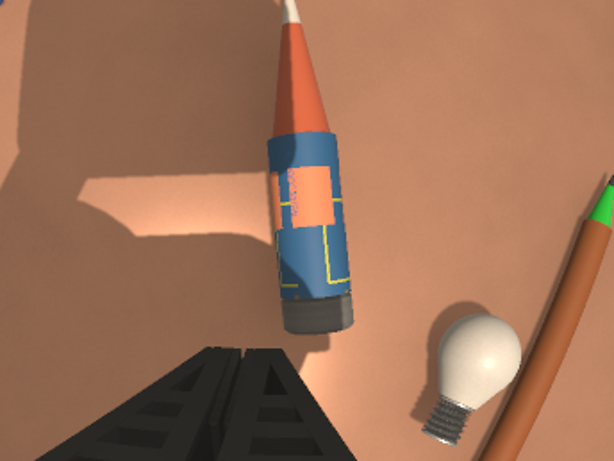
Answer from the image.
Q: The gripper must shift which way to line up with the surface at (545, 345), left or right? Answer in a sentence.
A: With respect to the fingers, the surface at (545, 345) is located on the right.
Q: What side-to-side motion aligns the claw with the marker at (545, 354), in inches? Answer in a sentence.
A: Measured sideways from the fingers, the position of the marker at (545, 354) is 3.2 inches to the right.
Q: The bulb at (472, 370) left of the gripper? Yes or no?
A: no
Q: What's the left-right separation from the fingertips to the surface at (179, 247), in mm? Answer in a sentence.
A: The TCP must translate sideways to align with the surface at (179, 247), by 25 millimeters to the left.
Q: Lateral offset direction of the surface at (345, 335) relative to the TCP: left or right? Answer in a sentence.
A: The side of the gripper that the surface at (345, 335) is on is the right.
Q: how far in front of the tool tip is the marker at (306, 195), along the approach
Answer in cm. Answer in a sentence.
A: The forward offset of the marker at (306, 195) from the gripper's fingertips along the tool axis is 4.9 centimeters.
